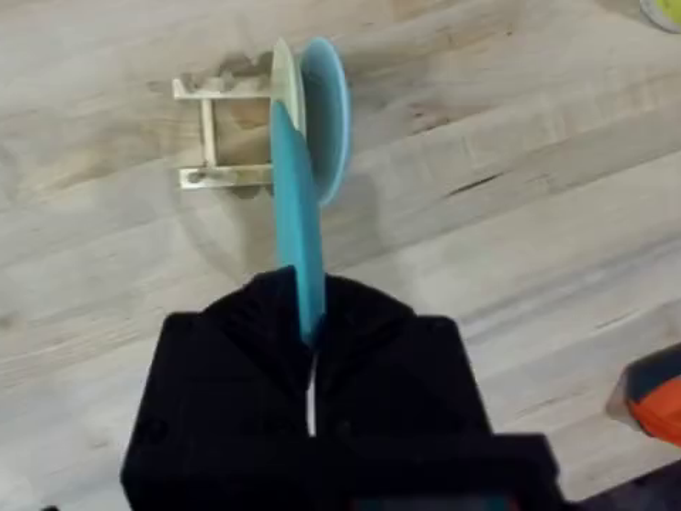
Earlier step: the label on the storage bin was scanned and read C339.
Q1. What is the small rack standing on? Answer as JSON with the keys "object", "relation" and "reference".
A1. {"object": "small rack", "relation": "on", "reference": "wooden tabletop"}

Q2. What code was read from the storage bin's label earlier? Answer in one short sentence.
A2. The storage bin's label read C339.

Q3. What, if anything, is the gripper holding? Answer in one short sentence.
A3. The gripper is holding a teal plate by its edge.

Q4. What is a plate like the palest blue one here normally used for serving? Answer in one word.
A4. Food

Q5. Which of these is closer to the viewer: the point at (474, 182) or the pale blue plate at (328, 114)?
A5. The pale blue plate at (328, 114).

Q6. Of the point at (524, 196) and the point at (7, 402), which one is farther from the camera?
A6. The point at (524, 196).

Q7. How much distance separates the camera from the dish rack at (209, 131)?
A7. Around 39.9 centimetres.

